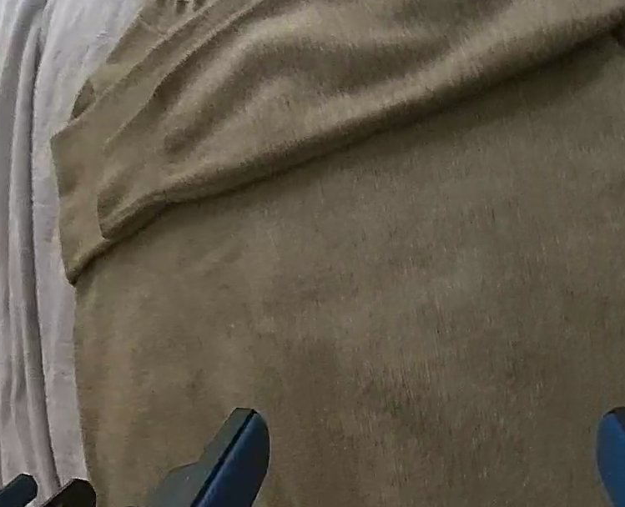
(1) distance from camera to the spot at (x=537, y=208)?
Solution: The spot at (x=537, y=208) sits about 19.0 centimeters away.
(2) the depth at the spot at (x=135, y=438)?
Solution: Somewhere near 31.7 centimeters.
(3) Can you tell me whether the spot at (x=479, y=201) or the spot at (x=136, y=348) is closer to the camera?
Solution: The spot at (x=479, y=201) is closest.
